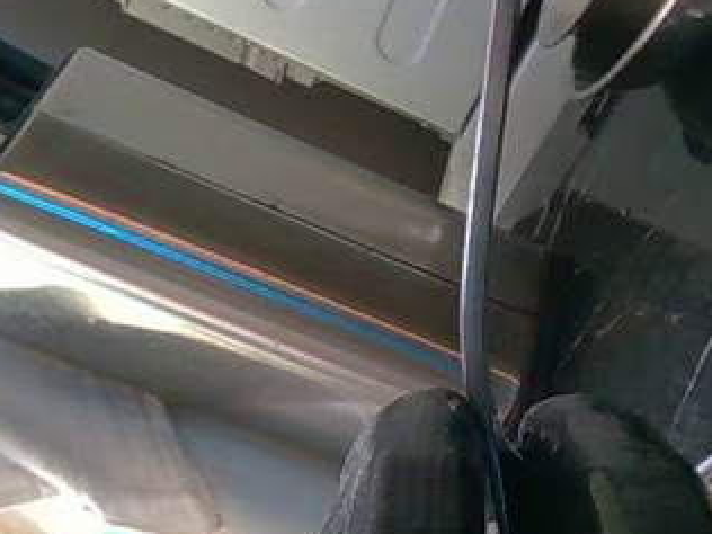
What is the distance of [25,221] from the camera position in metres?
0.376

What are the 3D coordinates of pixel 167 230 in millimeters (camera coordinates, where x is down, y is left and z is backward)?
(-13, 76, -379)

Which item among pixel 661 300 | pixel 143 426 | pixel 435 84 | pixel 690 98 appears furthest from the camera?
pixel 435 84

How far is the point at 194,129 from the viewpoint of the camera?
1.329 ft

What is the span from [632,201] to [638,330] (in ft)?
0.265

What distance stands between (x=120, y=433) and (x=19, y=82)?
161 mm

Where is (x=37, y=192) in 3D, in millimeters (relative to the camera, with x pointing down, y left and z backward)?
(-28, 126, -376)

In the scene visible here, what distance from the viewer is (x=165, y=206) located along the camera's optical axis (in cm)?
38.3

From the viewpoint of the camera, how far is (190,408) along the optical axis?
16.93 inches

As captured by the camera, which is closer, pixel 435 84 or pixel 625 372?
pixel 625 372

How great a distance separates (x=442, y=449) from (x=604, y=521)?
0.051ft

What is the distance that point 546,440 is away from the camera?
86mm

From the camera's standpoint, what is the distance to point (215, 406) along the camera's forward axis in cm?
42.2

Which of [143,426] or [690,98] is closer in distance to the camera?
[690,98]

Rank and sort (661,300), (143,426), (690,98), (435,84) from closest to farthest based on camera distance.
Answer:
(661,300), (690,98), (143,426), (435,84)

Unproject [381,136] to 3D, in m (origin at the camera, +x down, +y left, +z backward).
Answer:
(-0.096, -0.020, -0.690)

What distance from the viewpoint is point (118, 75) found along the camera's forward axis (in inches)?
16.23

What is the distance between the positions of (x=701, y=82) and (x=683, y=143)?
27 millimetres

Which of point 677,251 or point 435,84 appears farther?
point 435,84

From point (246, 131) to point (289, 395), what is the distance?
11.8cm

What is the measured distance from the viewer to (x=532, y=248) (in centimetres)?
42.3

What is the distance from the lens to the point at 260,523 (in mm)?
425

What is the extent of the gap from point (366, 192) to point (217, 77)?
1.033 ft
